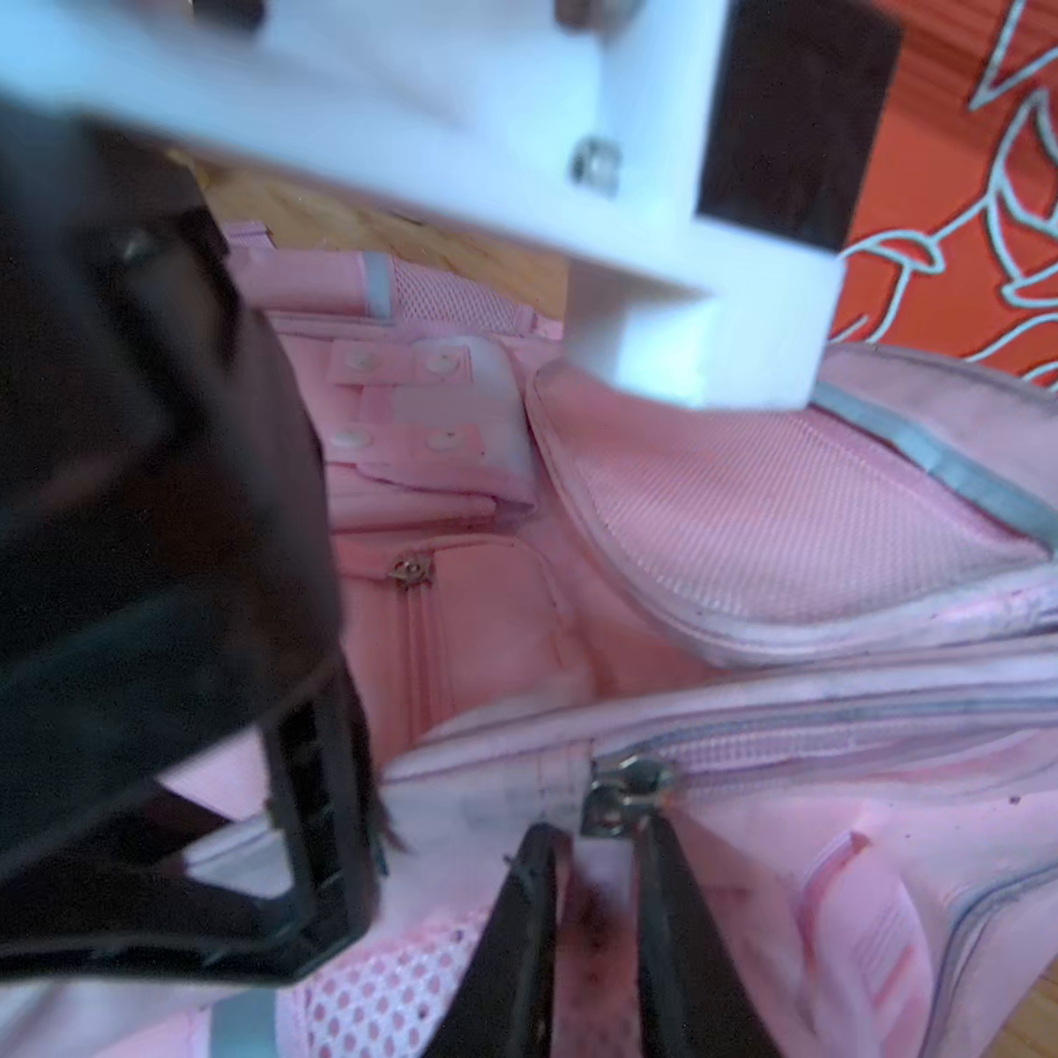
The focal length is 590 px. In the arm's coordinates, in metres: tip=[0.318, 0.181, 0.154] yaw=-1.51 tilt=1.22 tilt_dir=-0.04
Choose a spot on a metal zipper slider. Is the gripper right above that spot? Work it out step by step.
Metal zipper slider: pixel (623, 793)
Spot straight below the gripper: (590, 848)
Offset right in the image ≈ 0.003 m
Offset up in the image ≈ 0.005 m
Image right, in the arm's axes = (cos(yaw), sin(yaw)) = (cos(-1.51), sin(-1.51)) = (0.061, -0.998)
Image up, in the arm's axes = (-sin(yaw), cos(yaw)) = (0.998, 0.061)
Move = offset right × image right + offset up × image up = 0.003 × (0.061, -0.998) + 0.005 × (0.998, 0.061) = (0.005, -0.003) m
New position = tip + move = (0.318, 0.181) + (0.005, -0.003) = (0.323, 0.178) m
Distance to move = √(0.005² + (-0.003)²) = 0.006 m
Lined up (within 0.02 m)? 0.006 < 0.02, so yes
